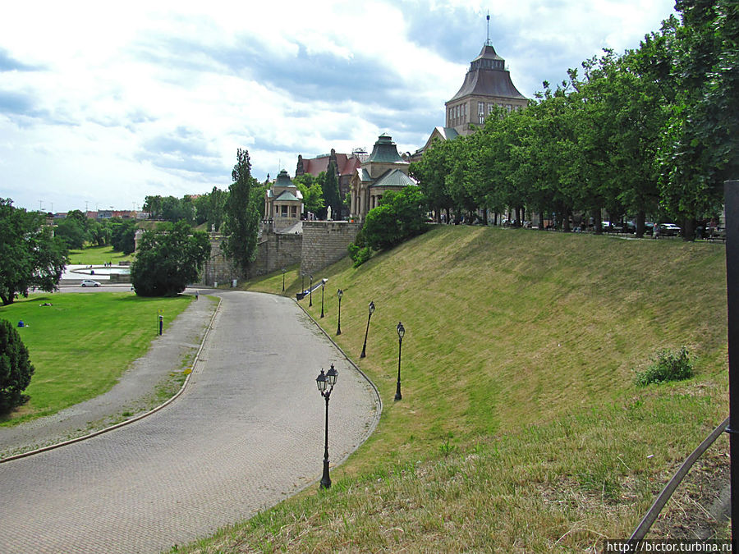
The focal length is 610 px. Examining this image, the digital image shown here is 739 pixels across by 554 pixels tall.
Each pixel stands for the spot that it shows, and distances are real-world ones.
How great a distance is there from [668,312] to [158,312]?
130 feet

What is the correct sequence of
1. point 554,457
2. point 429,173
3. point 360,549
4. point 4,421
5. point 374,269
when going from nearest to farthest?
point 360,549
point 554,457
point 4,421
point 374,269
point 429,173

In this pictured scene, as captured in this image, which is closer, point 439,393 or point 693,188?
point 693,188

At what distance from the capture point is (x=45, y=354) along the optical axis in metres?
31.8

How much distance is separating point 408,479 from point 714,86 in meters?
11.6

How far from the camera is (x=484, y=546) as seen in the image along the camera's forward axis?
7672 millimetres

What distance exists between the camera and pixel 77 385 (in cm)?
2527

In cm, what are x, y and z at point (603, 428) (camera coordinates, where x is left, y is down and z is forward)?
(-437, 281, 1143)

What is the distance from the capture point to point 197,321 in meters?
46.1

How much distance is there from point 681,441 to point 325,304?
140 ft

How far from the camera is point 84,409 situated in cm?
2195

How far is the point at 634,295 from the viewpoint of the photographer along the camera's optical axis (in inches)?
946

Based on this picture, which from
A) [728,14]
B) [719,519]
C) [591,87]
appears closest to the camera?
[719,519]

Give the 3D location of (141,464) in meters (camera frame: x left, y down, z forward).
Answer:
(6.26, 5.17, 16.88)

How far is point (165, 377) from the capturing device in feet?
90.9

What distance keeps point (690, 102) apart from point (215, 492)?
57.9 feet

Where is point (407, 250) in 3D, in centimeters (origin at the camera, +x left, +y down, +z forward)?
(-357, -245, 5734)

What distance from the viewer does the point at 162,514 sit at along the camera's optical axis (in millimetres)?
13766

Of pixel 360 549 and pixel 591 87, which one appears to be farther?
pixel 591 87

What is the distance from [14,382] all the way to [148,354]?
12.3 metres

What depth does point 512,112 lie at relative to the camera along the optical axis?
51781 mm

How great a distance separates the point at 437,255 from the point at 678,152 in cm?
3346

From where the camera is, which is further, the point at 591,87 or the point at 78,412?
the point at 591,87
